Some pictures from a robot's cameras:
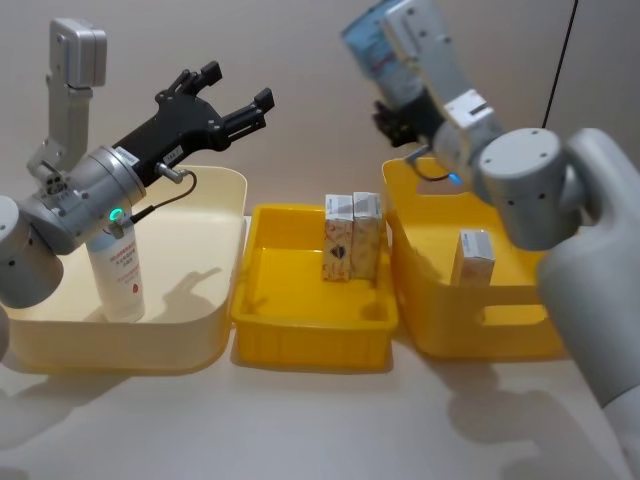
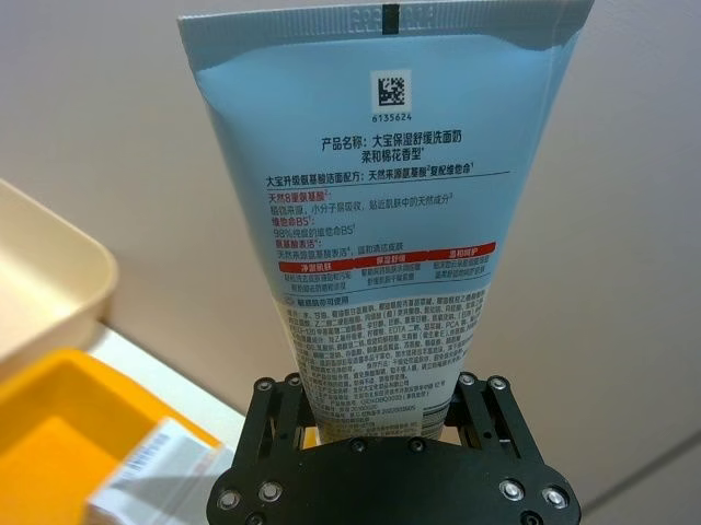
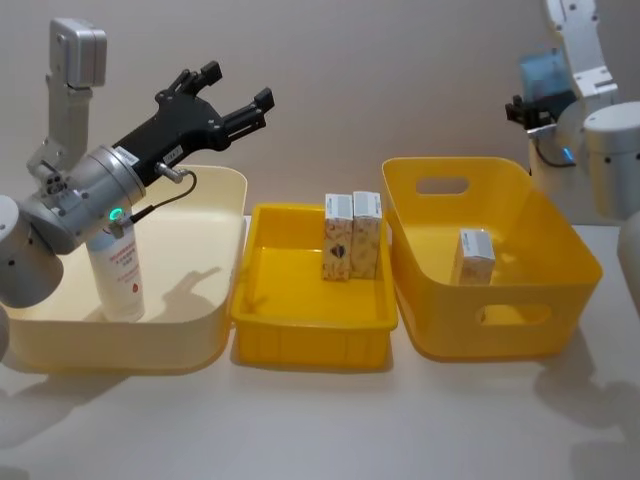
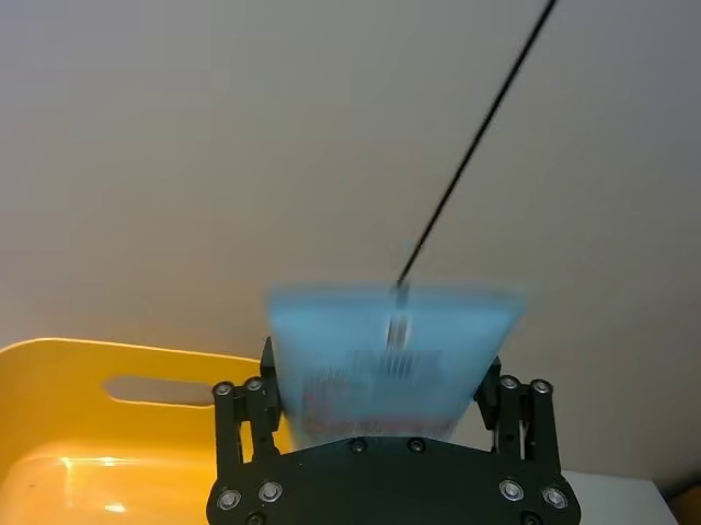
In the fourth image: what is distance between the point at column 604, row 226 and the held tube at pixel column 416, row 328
My estimate is 20.8 cm.
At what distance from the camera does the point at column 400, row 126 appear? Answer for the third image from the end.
I'd estimate 8.5 cm.
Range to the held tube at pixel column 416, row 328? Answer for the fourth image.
Approximately 12.3 cm.
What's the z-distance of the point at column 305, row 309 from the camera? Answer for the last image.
Looks like 12.4 cm.
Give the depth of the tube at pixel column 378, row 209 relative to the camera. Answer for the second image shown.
It's 9.5 cm away.
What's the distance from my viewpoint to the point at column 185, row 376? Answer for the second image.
Somewhere near 41.5 cm.
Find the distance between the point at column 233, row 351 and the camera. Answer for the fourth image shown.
It's 32.7 cm away.
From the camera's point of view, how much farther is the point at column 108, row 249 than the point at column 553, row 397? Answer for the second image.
Close to 6.7 cm.
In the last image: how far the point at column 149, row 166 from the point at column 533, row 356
Best guess: 31.0 cm.
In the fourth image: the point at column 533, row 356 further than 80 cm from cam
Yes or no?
No.
